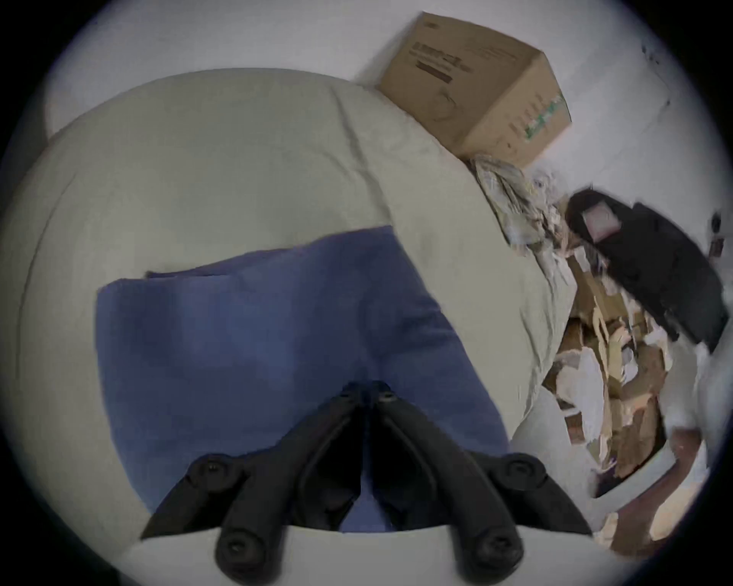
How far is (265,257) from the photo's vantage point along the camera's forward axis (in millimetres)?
160

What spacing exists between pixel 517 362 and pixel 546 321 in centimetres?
18.2

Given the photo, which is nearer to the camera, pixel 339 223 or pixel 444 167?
pixel 339 223

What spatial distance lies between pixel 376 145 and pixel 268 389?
40.2 centimetres

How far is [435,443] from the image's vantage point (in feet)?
0.193

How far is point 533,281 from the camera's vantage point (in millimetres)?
380

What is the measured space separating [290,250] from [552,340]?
0.466 metres

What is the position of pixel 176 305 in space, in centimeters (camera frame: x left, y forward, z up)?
(12.9, 11.0, -0.8)

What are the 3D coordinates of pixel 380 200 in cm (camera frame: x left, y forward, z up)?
(-1.7, 25.6, 11.7)

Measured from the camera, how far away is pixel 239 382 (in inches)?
4.44

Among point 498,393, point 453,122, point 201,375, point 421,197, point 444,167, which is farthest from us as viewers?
point 453,122

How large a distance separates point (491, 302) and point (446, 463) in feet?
0.884

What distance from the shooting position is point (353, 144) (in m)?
0.302

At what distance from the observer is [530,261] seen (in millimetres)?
427

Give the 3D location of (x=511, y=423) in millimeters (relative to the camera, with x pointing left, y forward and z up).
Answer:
(-177, 197, -159)

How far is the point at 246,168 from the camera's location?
19.2cm

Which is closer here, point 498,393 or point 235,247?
point 235,247

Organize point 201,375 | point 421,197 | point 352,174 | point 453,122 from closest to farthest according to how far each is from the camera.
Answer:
point 201,375 → point 352,174 → point 421,197 → point 453,122

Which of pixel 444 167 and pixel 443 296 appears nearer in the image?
pixel 443 296

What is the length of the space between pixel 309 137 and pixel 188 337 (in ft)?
1.010

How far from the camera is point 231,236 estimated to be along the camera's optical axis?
6.12 inches

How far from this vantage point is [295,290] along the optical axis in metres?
0.154

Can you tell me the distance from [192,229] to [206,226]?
0.045 feet
